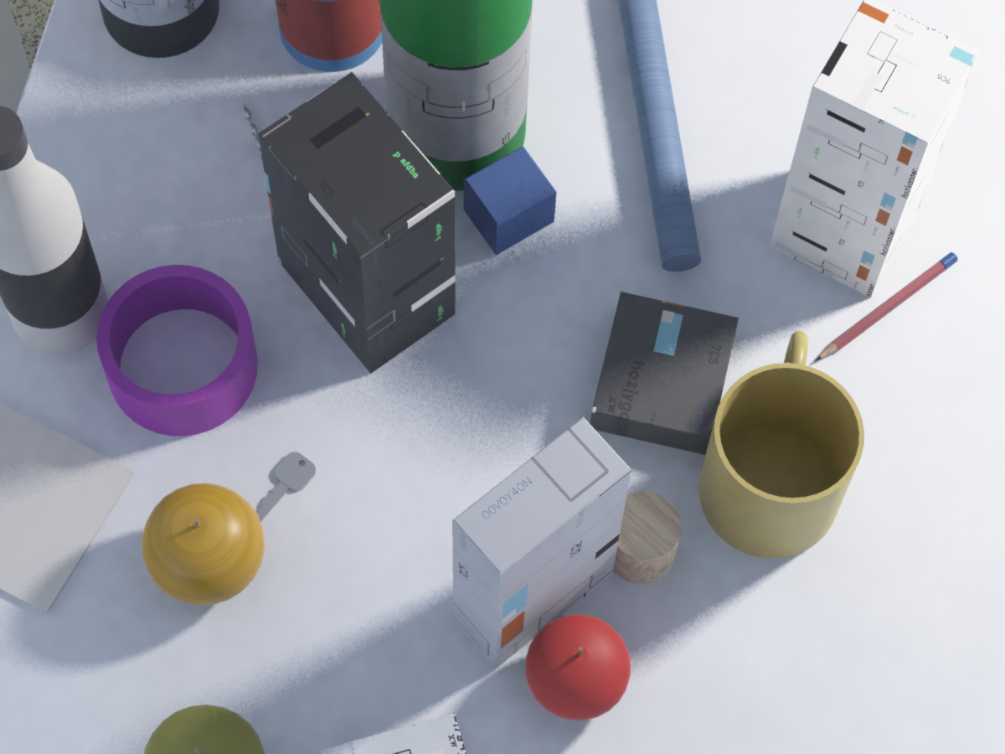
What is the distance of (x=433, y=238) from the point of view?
4.539ft

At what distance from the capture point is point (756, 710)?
141.2 centimetres

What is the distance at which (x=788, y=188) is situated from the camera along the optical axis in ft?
4.75

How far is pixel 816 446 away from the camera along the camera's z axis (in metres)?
1.47

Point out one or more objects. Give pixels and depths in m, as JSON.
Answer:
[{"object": "box", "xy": [870, 144], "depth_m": 1.358}]

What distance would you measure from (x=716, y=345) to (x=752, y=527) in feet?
0.41

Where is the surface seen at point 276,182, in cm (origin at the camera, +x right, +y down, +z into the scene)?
(-12.9, -11.1, 139.4)

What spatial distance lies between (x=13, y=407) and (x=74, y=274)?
0.11 m

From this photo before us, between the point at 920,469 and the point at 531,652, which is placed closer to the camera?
the point at 531,652

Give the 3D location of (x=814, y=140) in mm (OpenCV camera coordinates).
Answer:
(177, -134, 1386)

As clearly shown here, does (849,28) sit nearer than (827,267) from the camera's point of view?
Yes

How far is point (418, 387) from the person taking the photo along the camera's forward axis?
1.49m

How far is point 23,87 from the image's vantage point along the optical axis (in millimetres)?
2424

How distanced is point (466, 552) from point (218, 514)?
0.17m

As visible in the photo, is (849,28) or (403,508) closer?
(849,28)

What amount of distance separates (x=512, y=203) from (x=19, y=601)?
377mm

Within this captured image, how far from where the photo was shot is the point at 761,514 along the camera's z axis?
138.3 cm

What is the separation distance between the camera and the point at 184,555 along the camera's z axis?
1.38 m
